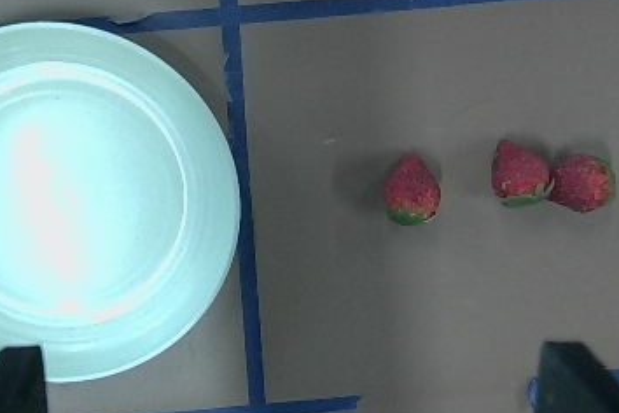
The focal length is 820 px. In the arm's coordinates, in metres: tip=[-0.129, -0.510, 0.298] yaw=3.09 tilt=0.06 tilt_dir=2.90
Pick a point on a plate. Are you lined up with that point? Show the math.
Plate: pixel (51, 195)
Going straight down, the gripper lands at: (230, 120)
Error right in the picture ≈ -0.098 m
Error up in the picture ≈ -0.038 m
Picture right, in the arm's axes = (cos(yaw), sin(yaw)) = (cos(3.09), sin(3.09)) = (-0.999, 0.052)
Picture up, in the arm's axes = (-sin(yaw), cos(yaw)) = (-0.052, -0.999)
Move = error right × picture right + error up × picture up = -0.098 × (-0.999, 0.052) + (-0.038) × (-0.052, -0.999) = (0.100, 0.033) m
Target = tip + move = (-0.129, -0.510) + (0.100, 0.033) = (-0.029, -0.477) m
Length of the move = √(0.100² + 0.033²) = 0.105 m
Lined up (within 0.02 m)? 0.105 ≥ 0.02, so no
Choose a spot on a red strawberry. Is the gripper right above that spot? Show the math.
Red strawberry: pixel (413, 195)
Going straight down, the gripper lands at: (230, 120)
Error right in the picture ≈ 0.096 m
Error up in the picture ≈ -0.038 m
Picture right, in the arm's axes = (cos(yaw), sin(yaw)) = (cos(3.09), sin(3.09)) = (-0.999, 0.052)
Picture up, in the arm's axes = (-sin(yaw), cos(yaw)) = (-0.052, -0.999)
Move = error right × picture right + error up × picture up = 0.096 × (-0.999, 0.052) + (-0.038) × (-0.052, -0.999) = (-0.094, 0.043) m
Target = tip + move = (-0.129, -0.510) + (-0.094, 0.043) = (-0.223, -0.467) m
Length of the move = √((-0.094)² + 0.043²) = 0.103 m
Lined up (within 0.02 m)? 0.103 ≥ 0.02, so no
